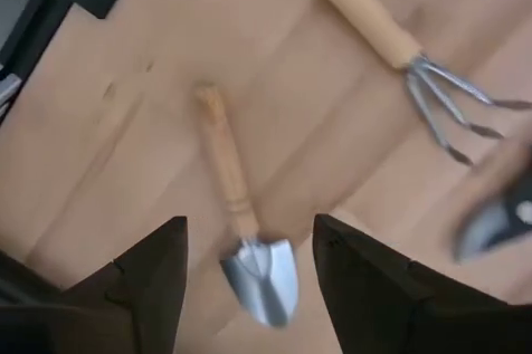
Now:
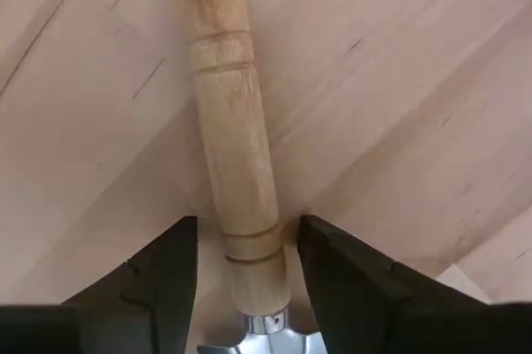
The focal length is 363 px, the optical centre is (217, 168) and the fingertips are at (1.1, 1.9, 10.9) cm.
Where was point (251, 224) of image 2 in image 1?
[237, 193]
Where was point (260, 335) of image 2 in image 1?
[247, 246]
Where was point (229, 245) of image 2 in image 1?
[228, 204]
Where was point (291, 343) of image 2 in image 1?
[263, 250]
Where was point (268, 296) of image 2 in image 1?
[248, 227]
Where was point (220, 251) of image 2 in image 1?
[225, 208]
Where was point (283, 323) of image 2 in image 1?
[257, 239]
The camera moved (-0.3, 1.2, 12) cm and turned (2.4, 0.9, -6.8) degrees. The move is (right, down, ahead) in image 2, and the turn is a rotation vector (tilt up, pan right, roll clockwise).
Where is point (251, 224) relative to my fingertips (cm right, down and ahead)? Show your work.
Same point in image 1: (237, 193)
Lens distortion: small
With the camera's turn undone = (237, 193) rotated by (-2.4, -0.9, 6.8) degrees = (227, 210)
Disparity in x = 227 - 251 = -24 px
Pixels from centre = 227 - 217 = 10 px
Depth = (focal length · move right - pixels from centre · move ahead) / disparity = (363 · (-0.3) - 10 · 12) / (-24) = (-108.9 - 120) / (-24) = -228.9 / (-24) = 9.5 cm
Right of the camera = (x - centre x) · depth / focal length = (251 - 217) · 9.5 / 363 = 0.9 cm
Down from the camera = (y - centre y) · depth / focal length = (224 - 168) · 9.5 / 363 = 1.5 cm
Offset = (right, down, depth) - fingertips = (0.9, 1.5, 9.5) - (1.1, 1.9, 10.9) = (-0.2, -0.4, -1.4) cm
Between the fingers? yes
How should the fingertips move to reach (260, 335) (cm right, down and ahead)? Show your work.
Same point in image 1: (247, 246)
Lens distortion: small
With the camera's turn undone = (247, 246) rotated by (-2.4, -0.9, 6.8) degrees = (231, 265)
Disparity in y = 265 - 335 = -70 px
Pixels from centre = 265 - 168 = 97 px
Depth = (focal length · move down - pixels from centre · move ahead) / disparity = (363 · 1.2 - 97 · 12) / (-70) = (435.6 - 1164) / (-70) = -728.4 / (-70) = 10.4 cm
Right of the camera = (x - centre x) · depth / focal length = (260 - 217) · 10.4 / 363 = 1.2 cm
Down from the camera = (y - centre y) · depth / focal length = (335 - 168) · 10.4 / 363 = 4.8 cm
Offset = (right, down, depth) - fingertips = (1.2, 4.8, 10.4) - (1.1, 1.9, 10.9) = (0.1, 2.9, -0.5) cm
Between the fingers? no
